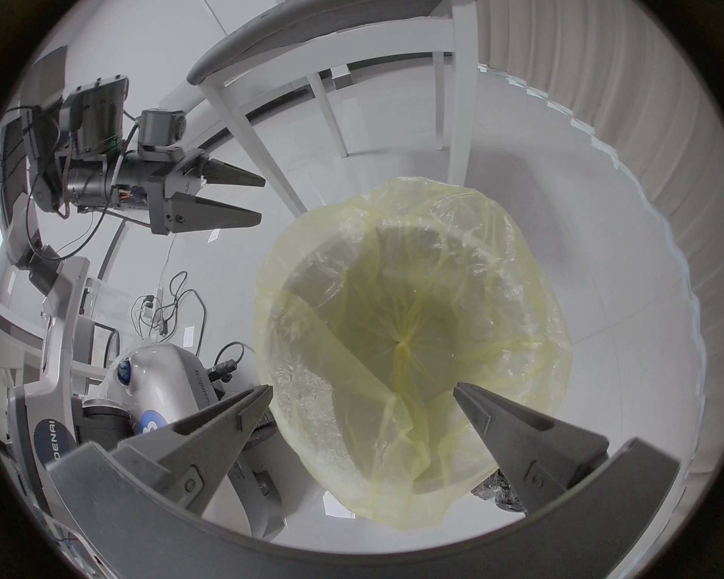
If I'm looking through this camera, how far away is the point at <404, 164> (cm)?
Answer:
54.6 cm
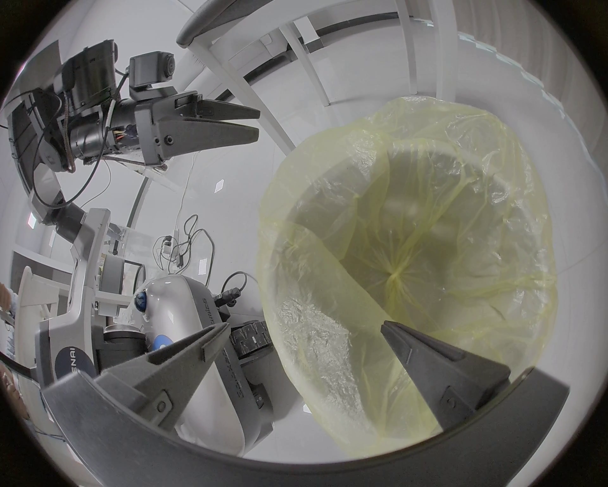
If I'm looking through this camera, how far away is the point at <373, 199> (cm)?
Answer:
14.6 cm
